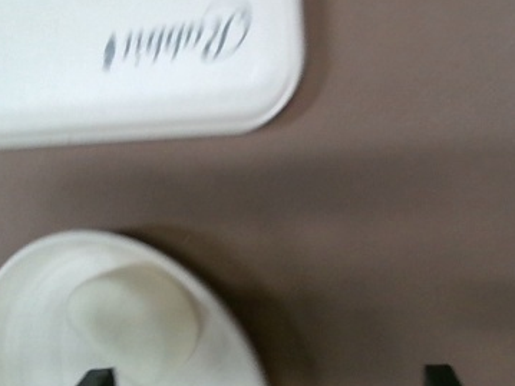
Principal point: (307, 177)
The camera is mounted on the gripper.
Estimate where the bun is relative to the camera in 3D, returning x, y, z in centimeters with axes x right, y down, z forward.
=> [-9.4, 8.1, 29.7]
